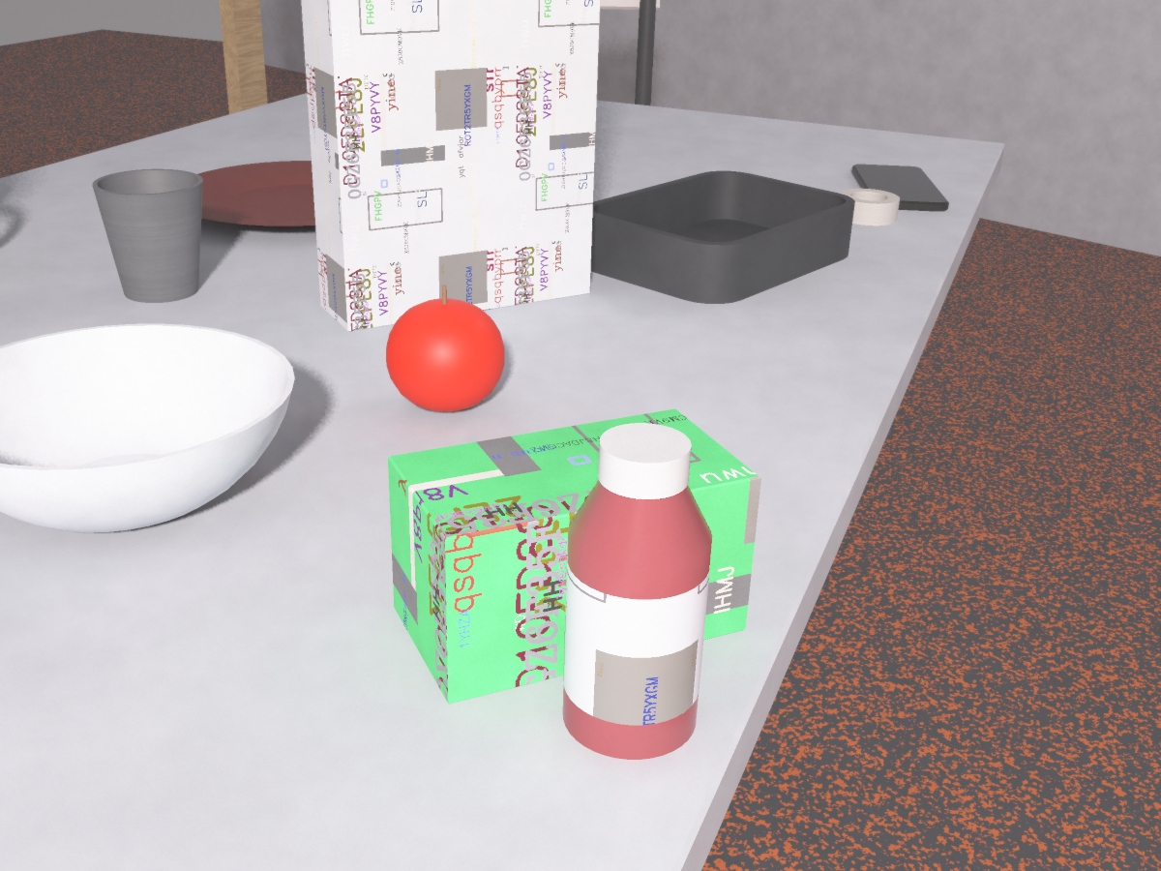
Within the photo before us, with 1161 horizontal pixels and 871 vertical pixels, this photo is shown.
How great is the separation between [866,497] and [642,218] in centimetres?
113.3

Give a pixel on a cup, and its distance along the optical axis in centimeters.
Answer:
(153, 231), 80.1 centimeters

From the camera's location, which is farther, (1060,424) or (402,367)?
(1060,424)

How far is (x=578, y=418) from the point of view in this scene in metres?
0.68

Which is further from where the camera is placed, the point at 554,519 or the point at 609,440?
the point at 554,519

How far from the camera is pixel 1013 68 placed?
3.38 m

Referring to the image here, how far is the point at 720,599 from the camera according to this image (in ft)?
1.60

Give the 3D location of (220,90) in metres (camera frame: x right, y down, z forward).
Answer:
(-1.457, -1.395, 4.984)

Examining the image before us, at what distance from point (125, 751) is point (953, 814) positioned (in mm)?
1117

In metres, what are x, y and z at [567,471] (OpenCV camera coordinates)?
(-0.005, 0.014, 0.469)

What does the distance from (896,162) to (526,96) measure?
612mm

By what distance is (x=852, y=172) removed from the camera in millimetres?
1216

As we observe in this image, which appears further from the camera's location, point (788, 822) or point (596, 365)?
point (788, 822)

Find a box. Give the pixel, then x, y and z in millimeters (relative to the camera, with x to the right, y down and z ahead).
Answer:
(514,547), at (-23, 39, 435)

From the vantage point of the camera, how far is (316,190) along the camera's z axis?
0.79 metres

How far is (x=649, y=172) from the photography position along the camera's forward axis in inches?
47.33

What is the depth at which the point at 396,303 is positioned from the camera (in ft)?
2.62

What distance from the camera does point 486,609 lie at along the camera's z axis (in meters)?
0.44

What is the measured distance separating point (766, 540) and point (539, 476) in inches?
5.81
